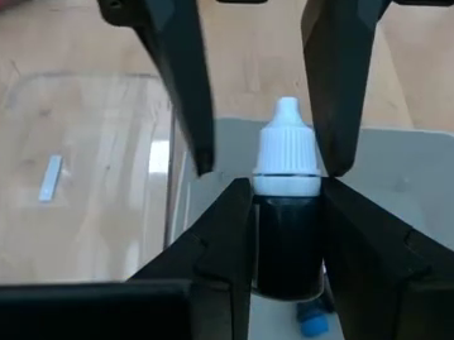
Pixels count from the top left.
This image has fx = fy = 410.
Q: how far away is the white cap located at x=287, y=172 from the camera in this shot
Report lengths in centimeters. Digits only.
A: 10.0
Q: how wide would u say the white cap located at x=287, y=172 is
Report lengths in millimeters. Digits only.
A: 14
